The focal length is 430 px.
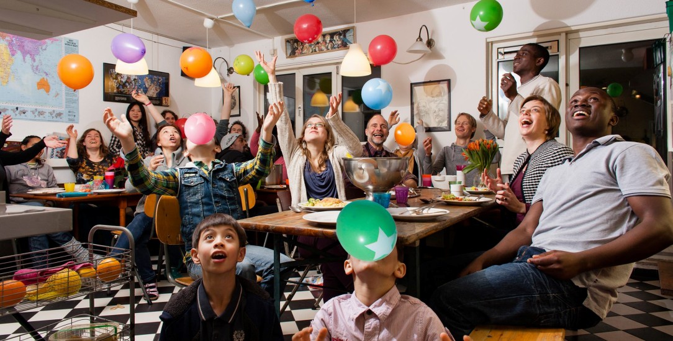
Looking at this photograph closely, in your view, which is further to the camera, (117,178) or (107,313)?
(117,178)

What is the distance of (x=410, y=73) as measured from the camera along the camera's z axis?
5402mm

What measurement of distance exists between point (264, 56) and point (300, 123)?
1.16 metres

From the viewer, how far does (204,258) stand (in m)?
1.45

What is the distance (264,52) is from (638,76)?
187 inches

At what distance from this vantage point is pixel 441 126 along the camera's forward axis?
523 centimetres

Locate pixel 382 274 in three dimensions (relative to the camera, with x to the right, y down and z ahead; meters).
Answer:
(0.12, 0.27, 1.12)

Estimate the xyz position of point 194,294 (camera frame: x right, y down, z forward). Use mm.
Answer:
(-485, 422, 1470)

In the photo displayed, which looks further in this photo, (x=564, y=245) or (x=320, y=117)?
(x=320, y=117)

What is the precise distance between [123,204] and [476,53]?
404 cm

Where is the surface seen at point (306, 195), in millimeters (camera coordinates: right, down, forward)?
(-189, 160, 2701)

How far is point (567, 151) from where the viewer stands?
2137 millimetres

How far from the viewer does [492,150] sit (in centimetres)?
278

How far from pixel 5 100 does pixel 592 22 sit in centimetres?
630

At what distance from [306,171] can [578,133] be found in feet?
5.20

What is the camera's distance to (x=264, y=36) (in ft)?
21.1

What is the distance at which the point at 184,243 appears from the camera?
234 centimetres

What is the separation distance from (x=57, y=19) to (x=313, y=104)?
520cm

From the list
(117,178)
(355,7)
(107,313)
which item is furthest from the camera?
(355,7)

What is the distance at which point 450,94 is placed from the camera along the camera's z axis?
16.8ft

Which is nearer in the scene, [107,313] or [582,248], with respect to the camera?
[582,248]

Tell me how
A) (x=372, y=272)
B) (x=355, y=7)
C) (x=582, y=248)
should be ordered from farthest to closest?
1. (x=355, y=7)
2. (x=582, y=248)
3. (x=372, y=272)

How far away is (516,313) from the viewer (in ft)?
4.49
